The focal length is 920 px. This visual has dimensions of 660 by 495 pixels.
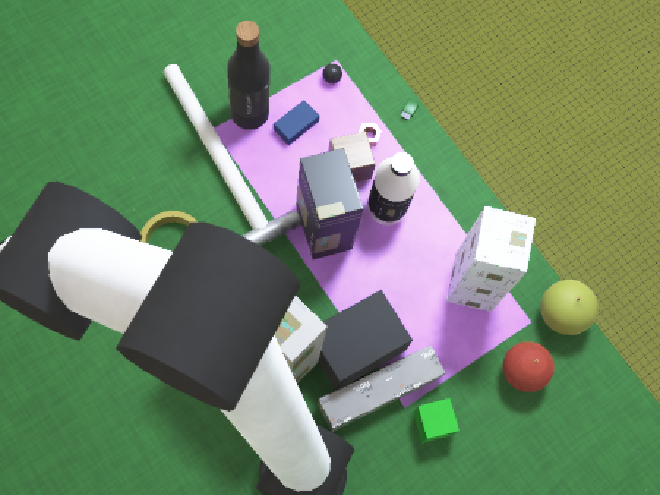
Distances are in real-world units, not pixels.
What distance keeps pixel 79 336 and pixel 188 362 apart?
0.192 m

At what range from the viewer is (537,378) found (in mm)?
1261

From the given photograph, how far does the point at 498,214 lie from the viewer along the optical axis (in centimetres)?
119.2

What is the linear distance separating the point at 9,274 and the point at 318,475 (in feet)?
1.603

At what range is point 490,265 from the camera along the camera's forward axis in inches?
46.31

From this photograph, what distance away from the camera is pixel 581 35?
2.475m

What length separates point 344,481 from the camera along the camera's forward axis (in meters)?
1.223

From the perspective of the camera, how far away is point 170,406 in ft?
4.175

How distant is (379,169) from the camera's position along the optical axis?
1285mm

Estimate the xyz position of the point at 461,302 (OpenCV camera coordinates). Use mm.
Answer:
(193, 80, 1339)

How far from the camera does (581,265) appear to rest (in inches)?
88.80

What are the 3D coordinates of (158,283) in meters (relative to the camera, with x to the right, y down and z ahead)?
(-0.114, 0.024, 0.610)

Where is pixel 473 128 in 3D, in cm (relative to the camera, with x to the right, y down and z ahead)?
(36.8, -30.6, 236.0)

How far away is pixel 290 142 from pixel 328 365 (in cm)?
36.7

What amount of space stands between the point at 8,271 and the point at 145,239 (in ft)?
2.034

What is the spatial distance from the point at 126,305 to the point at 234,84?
71.7cm

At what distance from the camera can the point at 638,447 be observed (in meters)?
1.300
